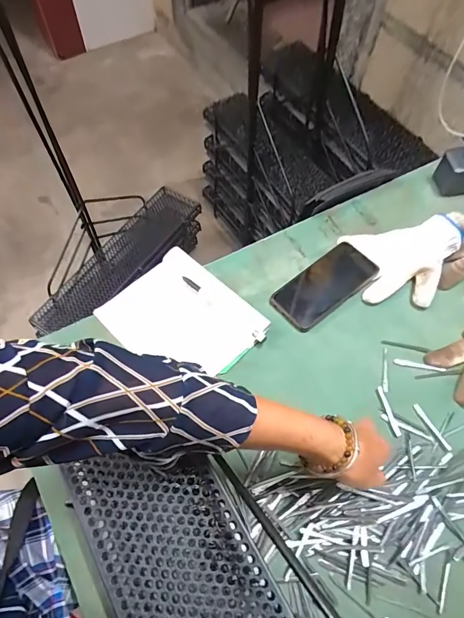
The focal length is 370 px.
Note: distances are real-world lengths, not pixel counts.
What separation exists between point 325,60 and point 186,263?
741 millimetres

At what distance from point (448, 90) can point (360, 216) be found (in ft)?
1.68

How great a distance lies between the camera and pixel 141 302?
1.874 feet

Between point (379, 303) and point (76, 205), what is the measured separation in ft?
2.69

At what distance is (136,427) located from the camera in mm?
265

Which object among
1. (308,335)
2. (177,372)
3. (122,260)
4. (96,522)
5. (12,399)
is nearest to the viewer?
(12,399)

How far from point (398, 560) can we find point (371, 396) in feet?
0.65

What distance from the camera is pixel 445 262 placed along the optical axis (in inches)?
24.42

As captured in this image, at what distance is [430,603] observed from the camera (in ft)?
1.19

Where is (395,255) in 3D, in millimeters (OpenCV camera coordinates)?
(245, -68, 613)

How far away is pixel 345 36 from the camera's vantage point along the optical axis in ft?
3.99

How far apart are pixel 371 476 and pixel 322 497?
9.8cm

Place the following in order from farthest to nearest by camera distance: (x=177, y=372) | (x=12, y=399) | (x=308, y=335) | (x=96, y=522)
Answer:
1. (x=308, y=335)
2. (x=96, y=522)
3. (x=177, y=372)
4. (x=12, y=399)

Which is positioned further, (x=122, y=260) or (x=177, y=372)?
(x=122, y=260)

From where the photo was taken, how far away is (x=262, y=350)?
531 millimetres

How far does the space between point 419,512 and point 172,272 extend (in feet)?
1.49

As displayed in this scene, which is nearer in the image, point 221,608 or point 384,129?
point 221,608

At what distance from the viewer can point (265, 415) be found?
30.1cm

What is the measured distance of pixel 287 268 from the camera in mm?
608

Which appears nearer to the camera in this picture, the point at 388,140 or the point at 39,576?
the point at 39,576

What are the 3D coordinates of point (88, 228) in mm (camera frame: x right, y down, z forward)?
(-417, -211, 1110)

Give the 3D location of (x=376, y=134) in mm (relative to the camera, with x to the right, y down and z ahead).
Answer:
(354, -411, 1067)

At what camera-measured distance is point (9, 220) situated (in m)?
1.59
